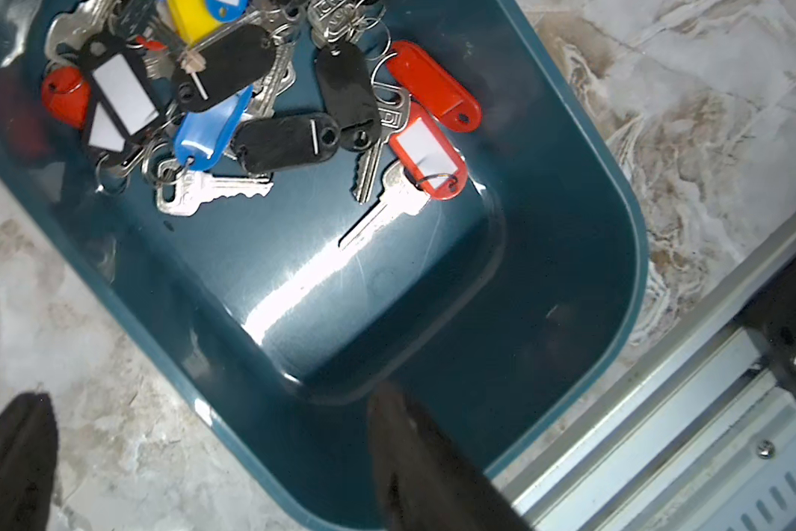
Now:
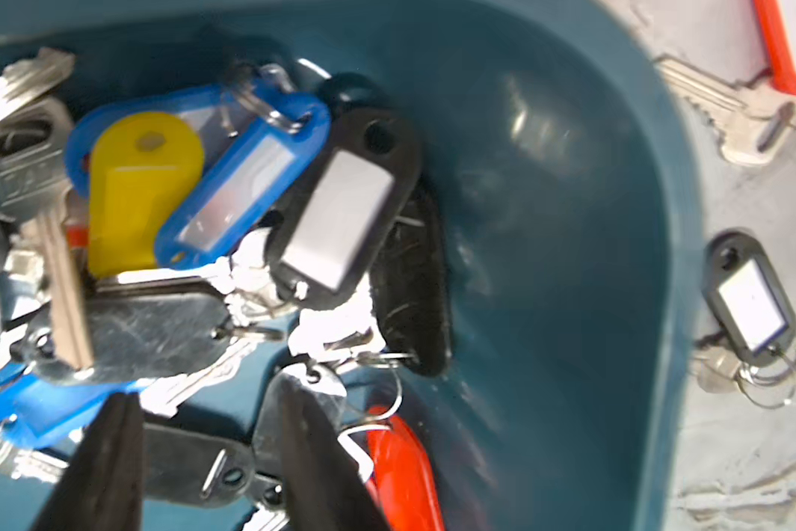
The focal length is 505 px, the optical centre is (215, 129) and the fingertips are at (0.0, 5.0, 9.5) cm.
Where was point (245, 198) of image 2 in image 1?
out of view
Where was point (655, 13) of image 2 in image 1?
out of view
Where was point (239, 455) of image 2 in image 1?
[323, 120]
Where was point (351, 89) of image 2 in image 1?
out of view
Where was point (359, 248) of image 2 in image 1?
out of view
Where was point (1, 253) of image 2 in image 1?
[143, 68]
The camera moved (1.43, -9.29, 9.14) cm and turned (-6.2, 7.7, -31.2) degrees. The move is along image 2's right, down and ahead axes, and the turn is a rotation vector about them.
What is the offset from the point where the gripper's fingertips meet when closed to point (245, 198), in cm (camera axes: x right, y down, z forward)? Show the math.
In image 1: out of view, so can't triangulate
Estimated depth ≈ 11.1 cm
Right of the camera = (x - centre x) · depth / focal length = (245 - 215) · 11.1 / 505 = 0.7 cm
Down from the camera = (y - centre y) · depth / focal length = (198 - 129) · 11.1 / 505 = 1.5 cm
Offset = (right, down, depth) - fingertips = (0.7, 1.5, 11.1) - (0.0, 5.0, 9.5) = (0.7, -3.5, 1.6) cm
Would the fingertips close on that exact spot? no
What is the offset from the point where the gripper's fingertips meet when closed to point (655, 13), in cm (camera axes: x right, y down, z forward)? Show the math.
In image 1: out of view, so can't triangulate
Estimated depth ≈ 13.1 cm
Right of the camera = (x - centre x) · depth / focal length = (655 - 215) · 13.1 / 505 = 11.4 cm
Down from the camera = (y - centre y) · depth / focal length = (13 - 129) · 13.1 / 505 = -3.0 cm
Offset = (right, down, depth) - fingertips = (11.4, -3.0, 13.1) - (0.0, 5.0, 9.5) = (11.4, -8.0, 3.6) cm
Would the fingertips close on that exact spot? no
